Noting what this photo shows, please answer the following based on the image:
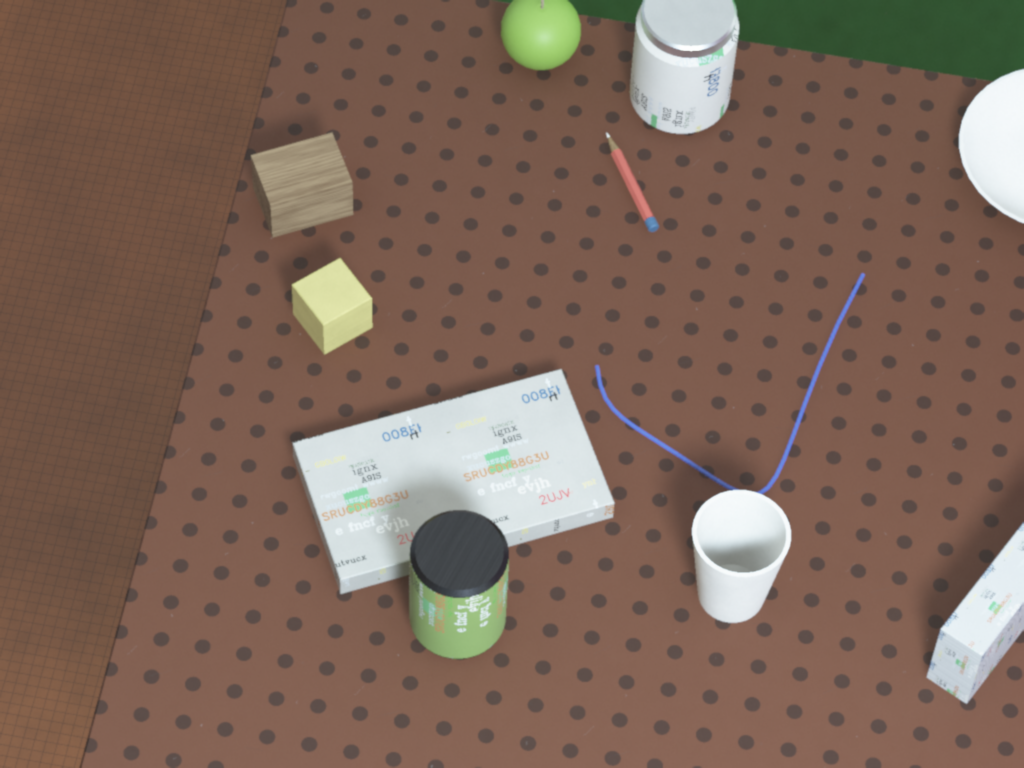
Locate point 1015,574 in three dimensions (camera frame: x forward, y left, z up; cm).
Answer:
(259.8, -37.9, -14.3)

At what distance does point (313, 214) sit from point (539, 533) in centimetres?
34.3

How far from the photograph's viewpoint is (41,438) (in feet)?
12.506

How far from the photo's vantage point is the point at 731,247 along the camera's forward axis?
284.3 cm

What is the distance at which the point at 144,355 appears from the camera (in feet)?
12.698

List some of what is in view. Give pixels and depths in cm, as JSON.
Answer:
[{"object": "box", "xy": [450, 465], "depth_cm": 270.2}, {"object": "can", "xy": [458, 584], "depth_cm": 255.2}]

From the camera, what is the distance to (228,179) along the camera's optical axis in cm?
399.5

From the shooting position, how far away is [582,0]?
3469 millimetres

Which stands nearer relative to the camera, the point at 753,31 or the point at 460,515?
the point at 460,515

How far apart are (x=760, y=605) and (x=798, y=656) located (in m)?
0.049

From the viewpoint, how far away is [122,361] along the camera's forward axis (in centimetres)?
386.5

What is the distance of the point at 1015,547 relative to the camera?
2.610 m

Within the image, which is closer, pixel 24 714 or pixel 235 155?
pixel 24 714

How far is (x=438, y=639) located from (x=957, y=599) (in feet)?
1.336

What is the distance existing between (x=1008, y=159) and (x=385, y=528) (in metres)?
0.633

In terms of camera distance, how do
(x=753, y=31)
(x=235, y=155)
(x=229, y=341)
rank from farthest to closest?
(x=235, y=155) → (x=753, y=31) → (x=229, y=341)

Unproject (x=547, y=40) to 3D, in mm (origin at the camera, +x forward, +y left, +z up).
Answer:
(2883, -30, 287)

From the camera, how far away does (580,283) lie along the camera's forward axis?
282.1cm
